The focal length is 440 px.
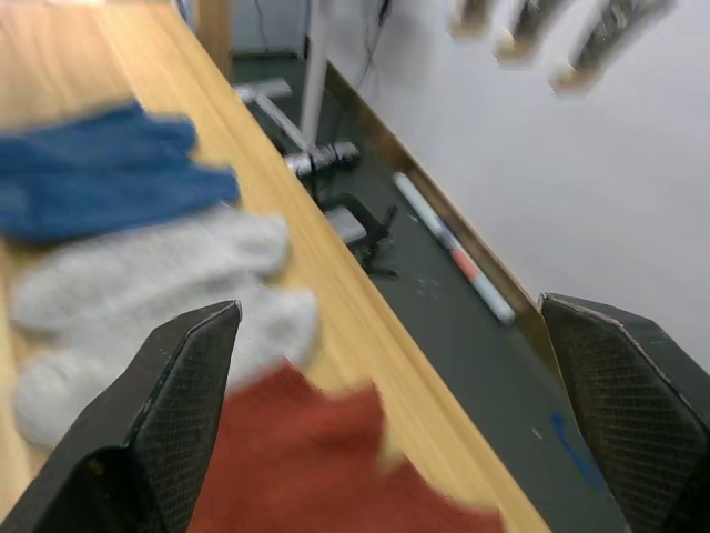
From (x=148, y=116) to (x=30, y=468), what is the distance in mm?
333

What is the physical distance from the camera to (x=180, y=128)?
16.87 inches

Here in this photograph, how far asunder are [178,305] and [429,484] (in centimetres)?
20.4

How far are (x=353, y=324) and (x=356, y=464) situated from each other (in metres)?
0.10

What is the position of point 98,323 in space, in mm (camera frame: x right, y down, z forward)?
(-169, 40, 284)

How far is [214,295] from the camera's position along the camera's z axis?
320 mm

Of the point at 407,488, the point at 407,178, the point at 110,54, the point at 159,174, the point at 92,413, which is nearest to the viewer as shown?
the point at 92,413

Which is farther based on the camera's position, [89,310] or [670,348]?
[89,310]

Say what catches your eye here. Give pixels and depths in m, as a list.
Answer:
- outer red sock (323, 454): 0.259 m

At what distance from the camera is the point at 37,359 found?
0.875 ft

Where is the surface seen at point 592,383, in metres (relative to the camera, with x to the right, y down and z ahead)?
(0.045, 0.023, 0.083)

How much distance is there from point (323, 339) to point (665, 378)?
26.9 cm

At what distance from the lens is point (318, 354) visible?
0.31 metres

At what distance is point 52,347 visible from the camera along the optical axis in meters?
0.27

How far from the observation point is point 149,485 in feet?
0.20

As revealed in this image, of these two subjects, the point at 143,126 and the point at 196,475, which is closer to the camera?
the point at 196,475

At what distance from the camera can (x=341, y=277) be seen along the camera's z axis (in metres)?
0.36

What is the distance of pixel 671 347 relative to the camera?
71 mm
